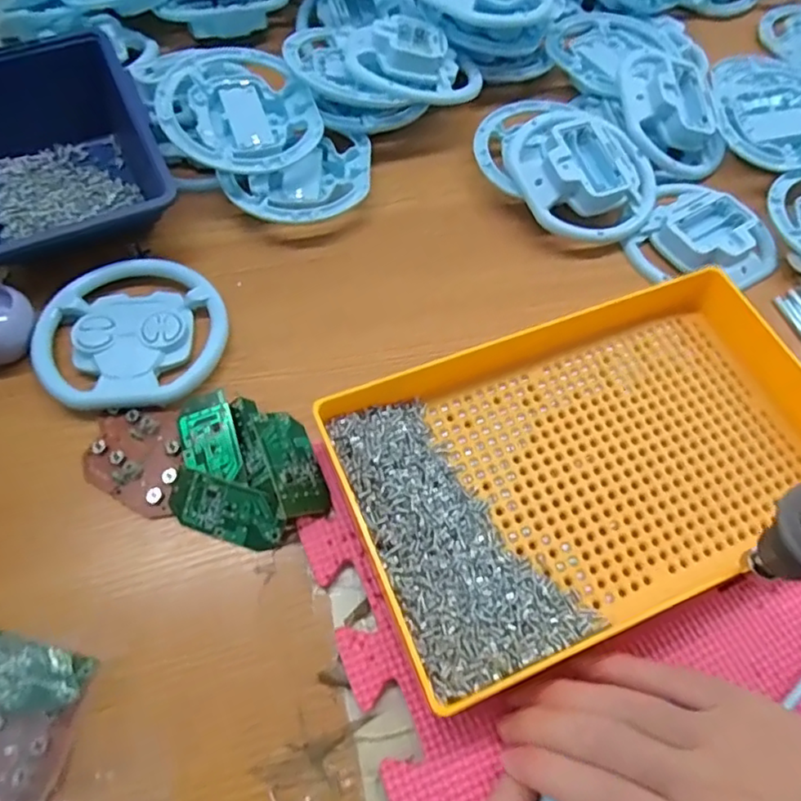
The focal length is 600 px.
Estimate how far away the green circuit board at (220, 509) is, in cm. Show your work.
Opposite edges: (171, 491), (285, 529)
Real span ≈ 6.0 cm
Span in the image = √((285 - 171)² + (529 - 491)²) = 120 px
Distance from the camera = focal length × real span / span in the image = 600 × 6.0 / 120 = 30.0 cm
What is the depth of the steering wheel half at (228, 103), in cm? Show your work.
Opposite edges: (155, 112), (320, 113)
Real span ≈ 11.0 cm
Span in the image = √((320 - 155)² + (113 - 112)²) = 165 px
Distance from the camera = focal length × real span / span in the image = 600 × 11.0 / 165 = 40.0 cm
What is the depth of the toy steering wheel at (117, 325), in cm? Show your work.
Opposite edges: (32, 334), (228, 334)
Real span ≈ 11.3 cm
Span in the image = 228 - 32 = 196 px
Distance from the camera = focal length × real span / span in the image = 600 × 11.3 / 196 = 34.6 cm
